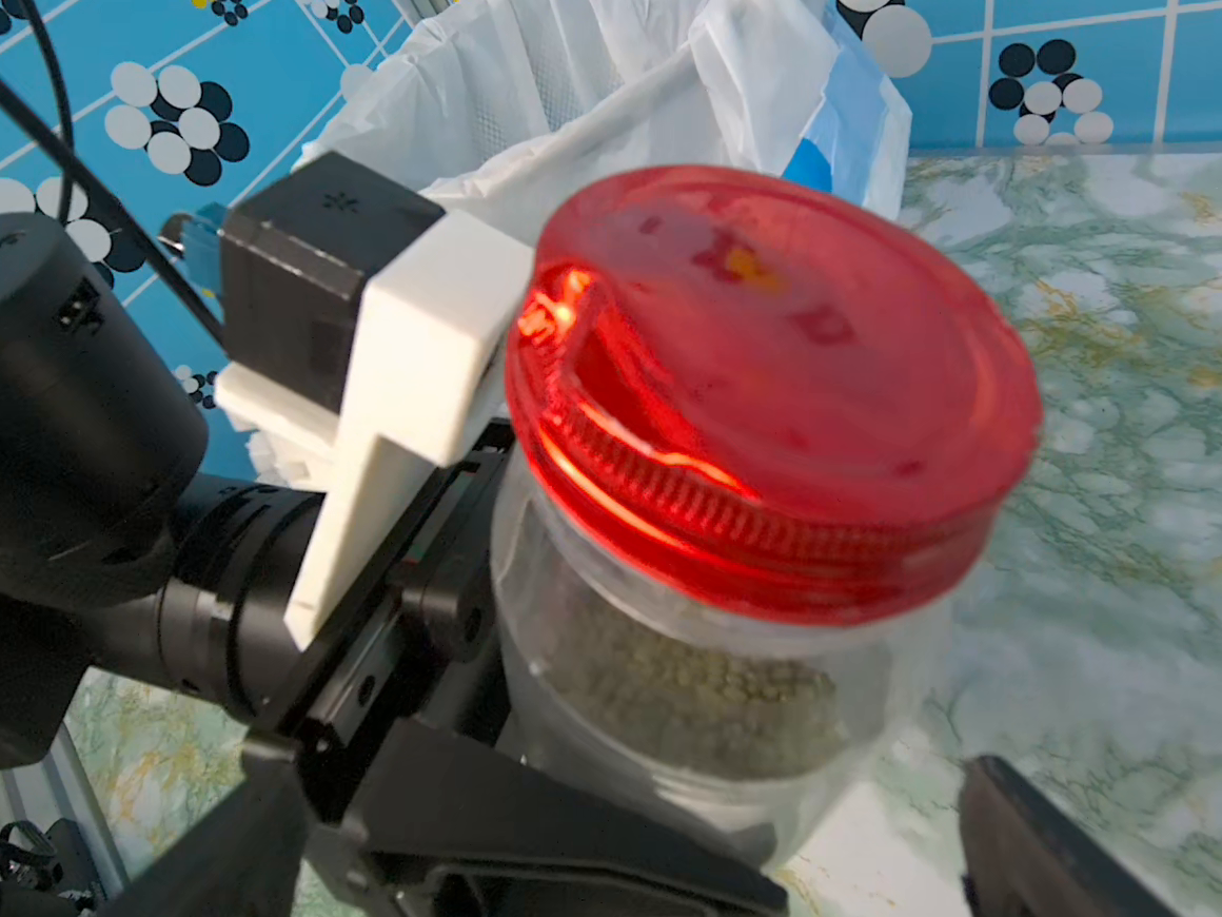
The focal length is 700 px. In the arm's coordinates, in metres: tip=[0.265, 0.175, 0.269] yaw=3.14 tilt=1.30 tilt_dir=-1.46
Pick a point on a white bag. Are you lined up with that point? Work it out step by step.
White bag: at (653, 90)
Where the gripper would land if lowered straight down: (721, 896)
Error right in the image ~ 0.016 m (as if seen from straight overhead; perspective puts the point's pixel left of the landing spot)
Error up in the image ~ 0.181 m
Image right, in the arm's axes = (cos(yaw), sin(yaw)) = (cos(3.14), sin(3.14)) = (-1.000, 0.002)
Image up, in the arm's axes = (-sin(yaw), cos(yaw)) = (-0.002, -1.000)
Move = error right * image right + error up * image up = 0.016 * (-1.000, 0.002) + 0.181 * (-0.002, -1.000) = (-0.016, -0.181) m
New position = tip + move = (0.265, 0.175) + (-0.016, -0.181) = (0.249, -0.006) m
Distance to move = sqrt((-0.016)**2 + (-0.181)**2) = 0.182 m
Lined up (within 0.02 m)? 0.182 >= 0.02, so no
